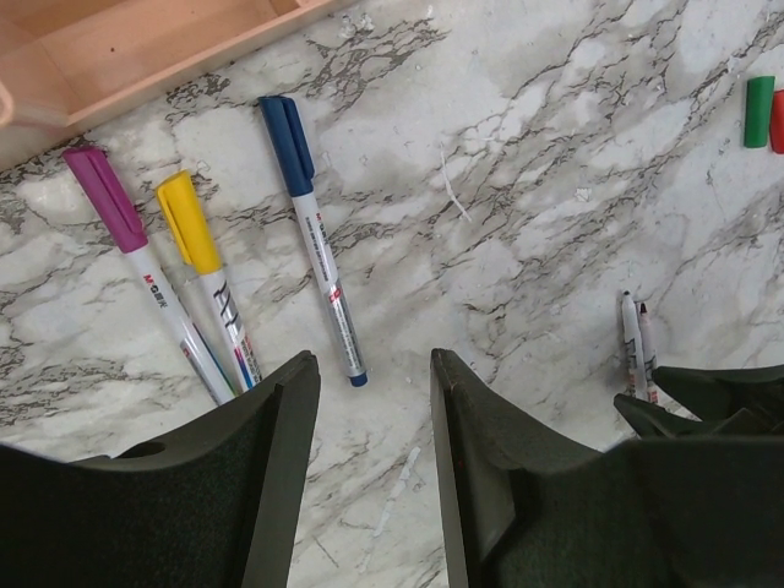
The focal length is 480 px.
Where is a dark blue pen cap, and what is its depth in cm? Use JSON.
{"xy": [278, 109], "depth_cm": 19.2}
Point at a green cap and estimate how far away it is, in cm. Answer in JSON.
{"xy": [757, 86], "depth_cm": 28.5}
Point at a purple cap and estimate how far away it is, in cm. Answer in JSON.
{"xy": [88, 162], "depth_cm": 17.4}
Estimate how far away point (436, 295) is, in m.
0.256
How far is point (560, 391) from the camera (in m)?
0.310
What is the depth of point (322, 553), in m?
0.281
